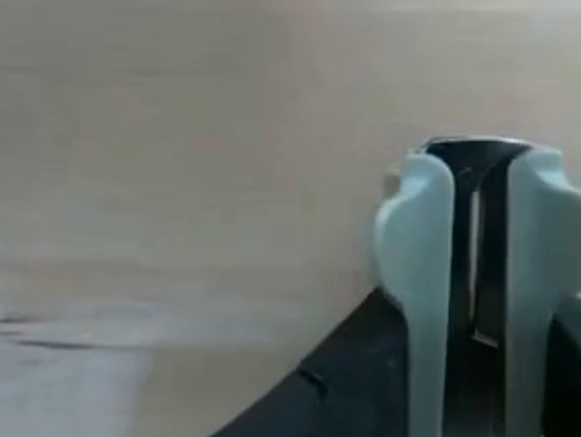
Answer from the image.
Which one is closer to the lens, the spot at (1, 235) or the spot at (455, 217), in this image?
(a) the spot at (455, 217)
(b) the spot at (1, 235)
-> (a)
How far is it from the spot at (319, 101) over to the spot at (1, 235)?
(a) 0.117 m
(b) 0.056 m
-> (b)
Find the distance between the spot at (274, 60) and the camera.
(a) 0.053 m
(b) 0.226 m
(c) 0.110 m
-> (c)
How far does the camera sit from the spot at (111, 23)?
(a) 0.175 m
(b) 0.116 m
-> (b)
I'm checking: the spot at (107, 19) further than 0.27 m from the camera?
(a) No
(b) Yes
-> (a)
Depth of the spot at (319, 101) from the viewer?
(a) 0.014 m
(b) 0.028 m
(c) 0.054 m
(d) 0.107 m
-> (d)
